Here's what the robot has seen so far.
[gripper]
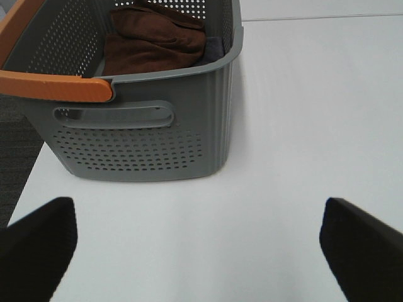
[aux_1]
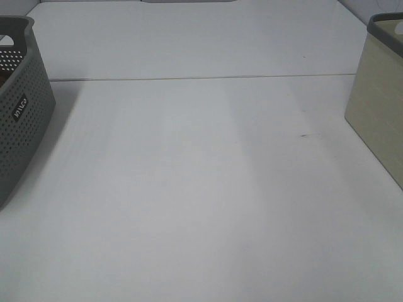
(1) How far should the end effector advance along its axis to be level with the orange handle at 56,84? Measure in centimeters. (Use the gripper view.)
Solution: 15.1
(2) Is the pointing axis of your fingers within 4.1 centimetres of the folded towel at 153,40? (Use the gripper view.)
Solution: No.
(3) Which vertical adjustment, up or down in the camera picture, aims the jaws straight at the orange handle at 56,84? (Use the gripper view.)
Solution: up
